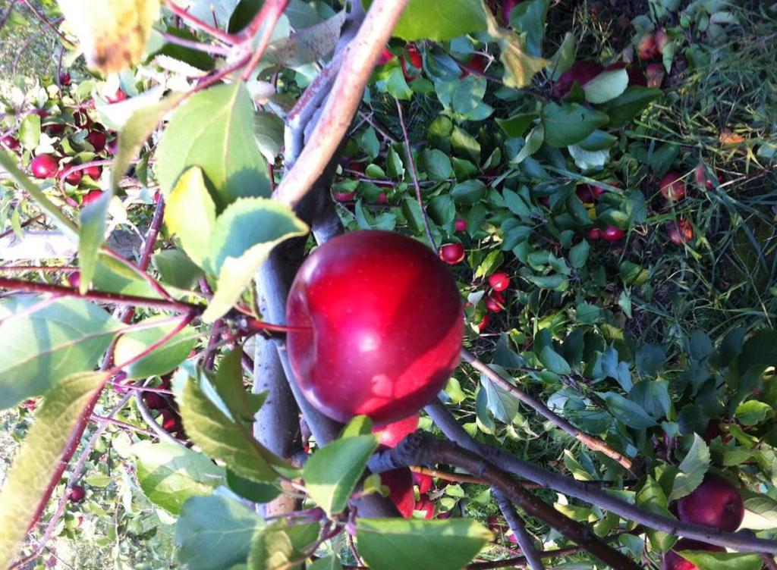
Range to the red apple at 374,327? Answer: approx. 0.340 m
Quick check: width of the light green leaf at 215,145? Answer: approx. 0.042 m
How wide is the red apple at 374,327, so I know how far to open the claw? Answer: approx. 0.075 m
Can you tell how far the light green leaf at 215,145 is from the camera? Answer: approx. 0.305 m
